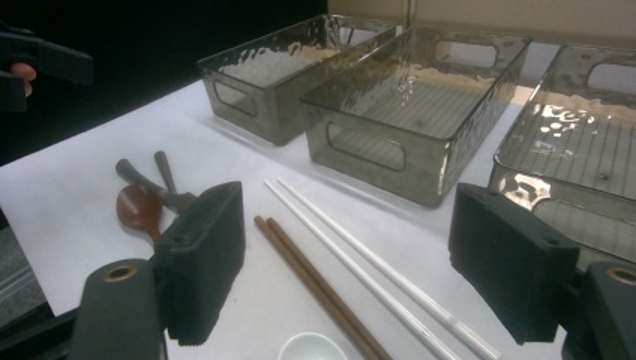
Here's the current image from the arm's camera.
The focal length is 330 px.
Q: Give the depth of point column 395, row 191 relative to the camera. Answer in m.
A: Depth: 0.310 m.
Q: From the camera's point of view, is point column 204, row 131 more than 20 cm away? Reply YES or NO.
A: YES
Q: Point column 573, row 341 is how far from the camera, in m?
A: Approximately 0.061 m.
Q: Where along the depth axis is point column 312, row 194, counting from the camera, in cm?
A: I'd estimate 32.9 cm.
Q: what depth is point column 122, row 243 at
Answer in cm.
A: Depth: 30.5 cm.
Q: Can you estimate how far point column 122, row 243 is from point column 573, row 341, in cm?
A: Estimated: 33.8 cm.
